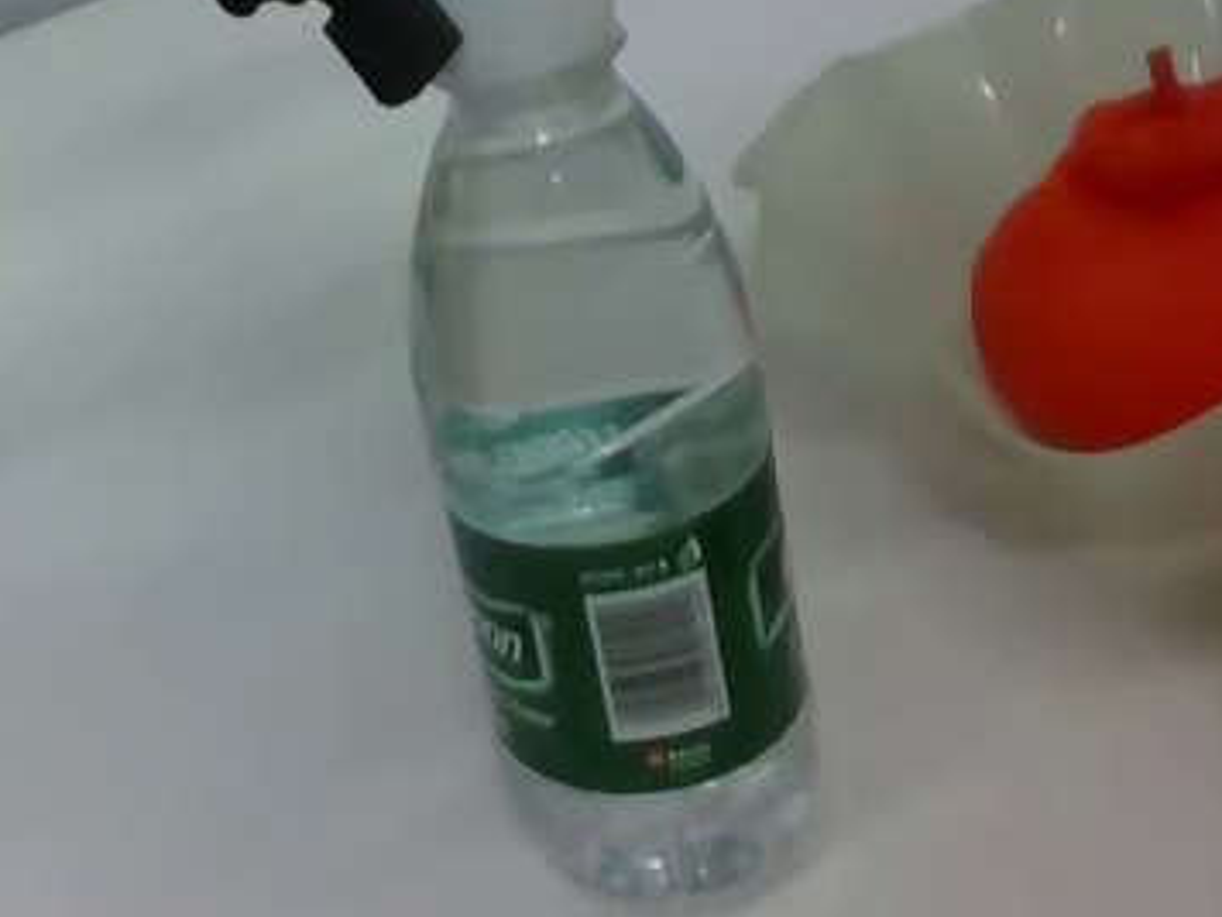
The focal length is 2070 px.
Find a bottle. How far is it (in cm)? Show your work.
Position in the image: (581, 324)
Opposite edges: (431, 437), (759, 380)
Apparent size = √((759 − 431)² + (437 − 380)²) = 333 px
Actual size ≈ 5.7 cm
Distance = focal length × actual size / apparent size = 2070 × 5.7 / 333 = 35.4 cm
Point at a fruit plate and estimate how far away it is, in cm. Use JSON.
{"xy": [887, 166], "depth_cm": 53.0}
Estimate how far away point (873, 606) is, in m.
0.446
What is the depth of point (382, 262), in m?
0.632
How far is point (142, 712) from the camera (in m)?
0.473
